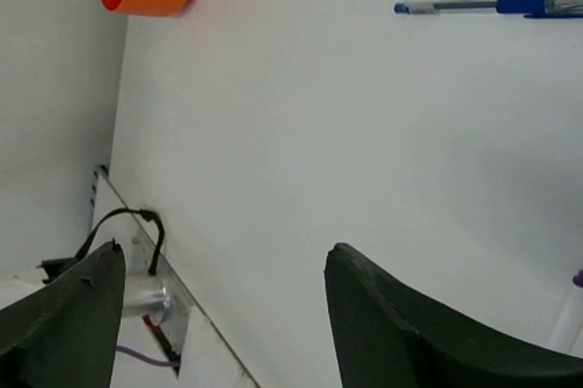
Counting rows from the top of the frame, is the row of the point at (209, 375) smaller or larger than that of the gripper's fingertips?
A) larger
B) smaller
A
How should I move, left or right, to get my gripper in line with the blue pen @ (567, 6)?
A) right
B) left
A
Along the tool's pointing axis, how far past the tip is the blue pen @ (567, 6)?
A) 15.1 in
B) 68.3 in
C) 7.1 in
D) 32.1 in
C
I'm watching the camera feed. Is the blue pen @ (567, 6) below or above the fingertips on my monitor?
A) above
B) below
A
